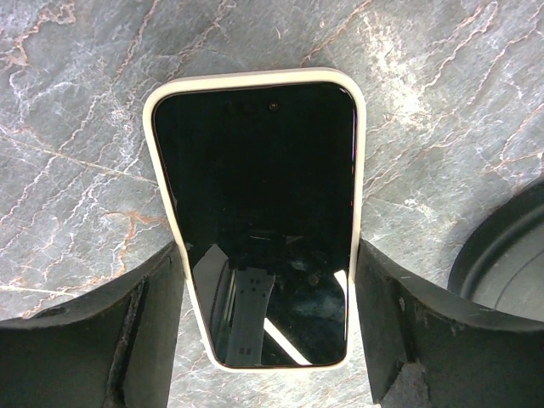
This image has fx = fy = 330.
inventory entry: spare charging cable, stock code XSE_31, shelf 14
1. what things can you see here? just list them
a phone, black gripper fingers, a dark round-edged object, a grey veined surface
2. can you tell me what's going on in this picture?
a phone with a dark screen and a pale edge lies on a grey marbled surface between two black gripper fingers, with part of a dark rounded object at the right.
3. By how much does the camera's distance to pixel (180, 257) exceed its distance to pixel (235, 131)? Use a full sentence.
Subtracting the depth of pixel (235, 131) from that of pixel (180, 257) gives 2.0 centimeters.
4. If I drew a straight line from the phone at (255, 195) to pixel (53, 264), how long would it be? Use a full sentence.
The vector from the phone at (255, 195) to pixel (53, 264) has a length of 10.7 centimeters.
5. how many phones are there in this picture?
there's one phone.
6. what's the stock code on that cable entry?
XSE_31
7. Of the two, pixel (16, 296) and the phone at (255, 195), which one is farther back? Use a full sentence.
Seen from the camera, of pixel (16, 296) and the phone at (255, 195) the further one is pixel (16, 296).
